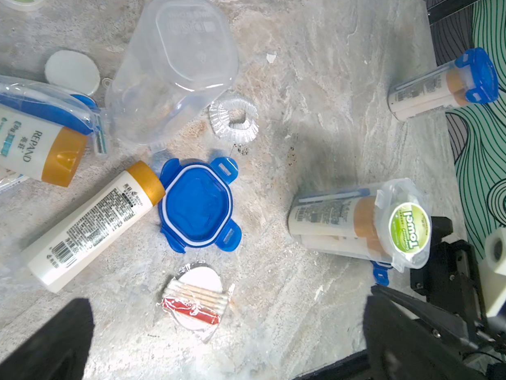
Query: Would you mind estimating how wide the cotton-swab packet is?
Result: about 72mm
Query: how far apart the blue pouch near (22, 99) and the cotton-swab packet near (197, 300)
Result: about 235mm
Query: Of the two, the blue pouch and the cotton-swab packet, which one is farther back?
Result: the cotton-swab packet
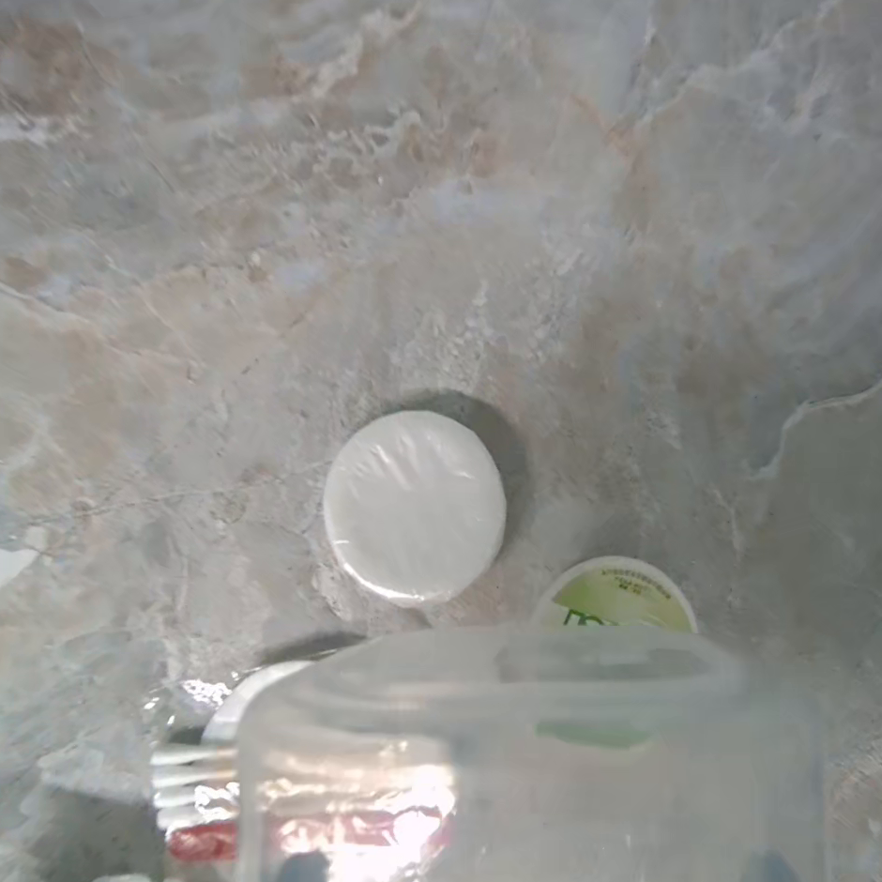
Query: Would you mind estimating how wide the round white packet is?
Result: about 48mm
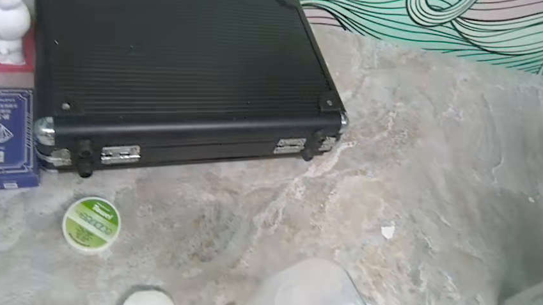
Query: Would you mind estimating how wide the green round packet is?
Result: about 46mm
